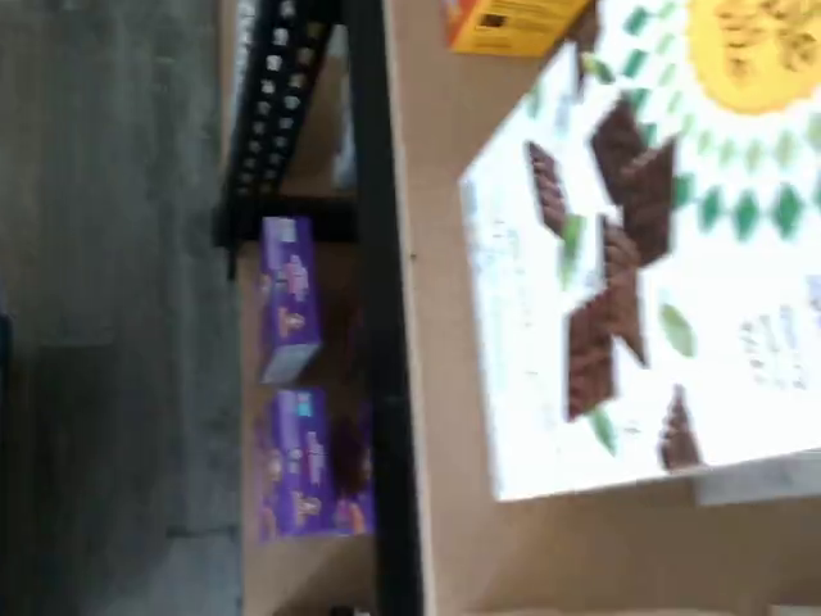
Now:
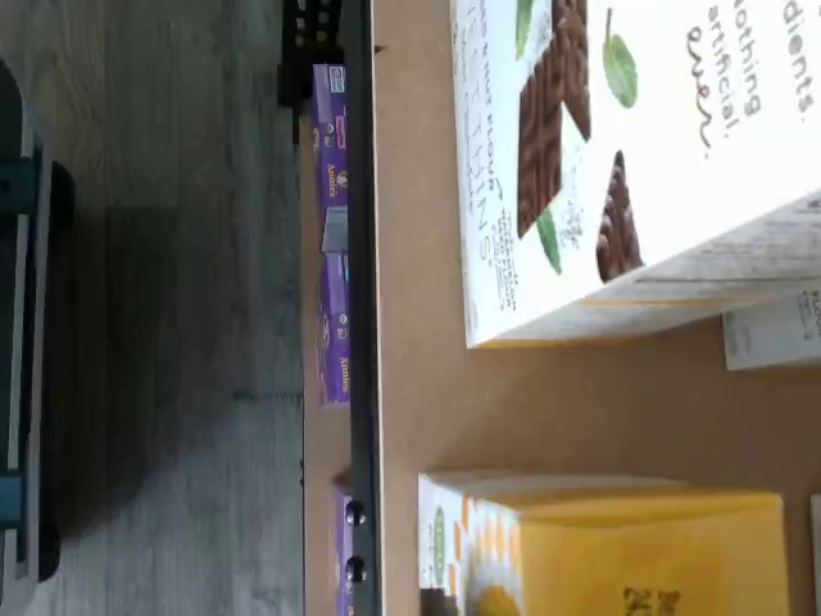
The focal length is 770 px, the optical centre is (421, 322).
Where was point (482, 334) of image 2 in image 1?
[518, 491]
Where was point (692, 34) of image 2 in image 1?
[745, 326]
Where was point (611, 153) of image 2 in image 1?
[669, 381]
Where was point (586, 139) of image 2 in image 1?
[645, 367]
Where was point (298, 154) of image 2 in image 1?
[235, 291]
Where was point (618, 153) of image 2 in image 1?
[678, 384]
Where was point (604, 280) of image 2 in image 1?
[667, 470]
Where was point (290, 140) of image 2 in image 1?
[224, 276]
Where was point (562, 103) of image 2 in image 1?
[616, 336]
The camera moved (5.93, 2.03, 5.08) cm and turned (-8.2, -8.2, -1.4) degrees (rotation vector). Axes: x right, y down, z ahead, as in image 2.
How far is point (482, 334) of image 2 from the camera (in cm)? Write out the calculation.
Same point in image 1: (518, 491)
Lens distortion: small
Corrected for the turn = (518, 491) rotated by (8.2, 8.2, 1.4) degrees = (627, 385)
Shift in x = 627 - 482 = 145 px
Pixels from centre = 627 - 421 = 206 px
Depth = (focal length * move right - pixels from centre * move ahead) / shift = (770 * 5.93 - 206 * 5.08) / 145 = (4566.1 - 1046.48) / 145 = 3519.62 / 145 = 24.3 cm
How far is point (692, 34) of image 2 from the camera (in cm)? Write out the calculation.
Same point in image 1: (745, 326)
Lens distortion: small
Corrected for the turn = (745, 326) rotated by (8.2, 8.2, 1.4) degrees = (889, 221)
Shift in x = 889 - 692 = 197 px
Pixels from centre = 889 - 421 = 468 px
Depth = (focal length * move right - pixels from centre * move ahead) / shift = (770 * 5.93 - 468 * 5.08) / 197 = (4566.1 - 2377.44) / 197 = 2188.66 / 197 = 11.1 cm
